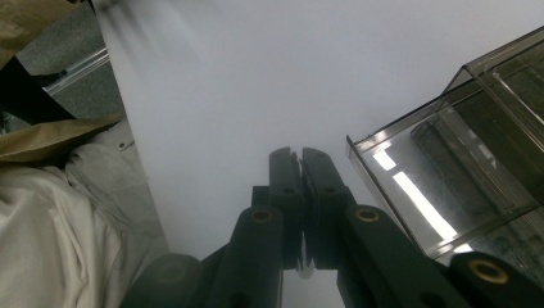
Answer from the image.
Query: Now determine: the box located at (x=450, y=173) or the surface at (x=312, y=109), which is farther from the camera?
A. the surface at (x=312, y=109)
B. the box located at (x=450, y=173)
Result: A.
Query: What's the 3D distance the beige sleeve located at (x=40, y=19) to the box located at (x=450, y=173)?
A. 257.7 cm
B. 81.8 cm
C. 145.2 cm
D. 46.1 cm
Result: D.
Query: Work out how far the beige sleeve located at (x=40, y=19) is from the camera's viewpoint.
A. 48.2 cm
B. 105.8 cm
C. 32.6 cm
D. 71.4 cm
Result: C.
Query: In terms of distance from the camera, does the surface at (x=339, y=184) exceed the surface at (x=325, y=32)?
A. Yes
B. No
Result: B.
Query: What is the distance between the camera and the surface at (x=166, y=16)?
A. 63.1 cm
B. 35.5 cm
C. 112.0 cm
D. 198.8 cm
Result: B.
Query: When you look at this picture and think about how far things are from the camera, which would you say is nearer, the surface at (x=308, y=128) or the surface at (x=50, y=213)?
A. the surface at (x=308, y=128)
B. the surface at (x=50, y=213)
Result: A.
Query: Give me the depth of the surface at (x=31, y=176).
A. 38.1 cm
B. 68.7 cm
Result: A.
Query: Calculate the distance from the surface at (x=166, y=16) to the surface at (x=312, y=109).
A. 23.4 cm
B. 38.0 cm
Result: A.
